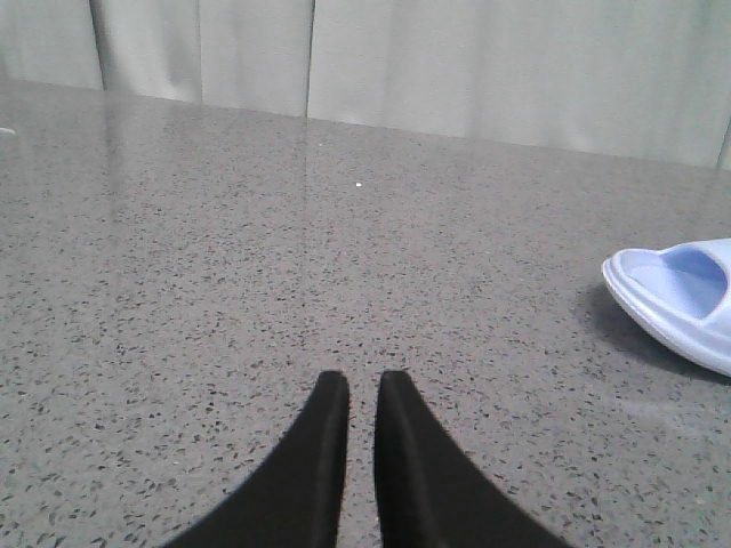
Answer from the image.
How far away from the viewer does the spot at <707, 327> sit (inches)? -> I'd say 9.9 in.
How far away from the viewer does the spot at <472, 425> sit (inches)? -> I'd say 8.6 in.
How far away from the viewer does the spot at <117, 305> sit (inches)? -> I'd say 10.6 in.
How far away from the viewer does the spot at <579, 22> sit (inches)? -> I'd say 21.7 in.
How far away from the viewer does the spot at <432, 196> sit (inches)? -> I'd say 17.4 in.
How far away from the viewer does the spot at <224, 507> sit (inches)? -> I'd say 2.7 in.
